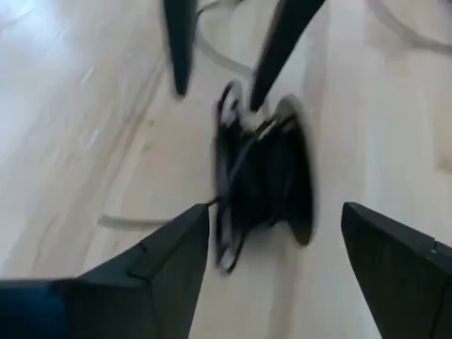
Q1. Relative to my fingertips, how far to the side is the black round spool near column 262, row 155?
A1. left 0.4 centimetres

Q2. What advance is still needed to bring the fingertips level with the black round spool near column 262, row 155?
A2. approximately 2.7 centimetres

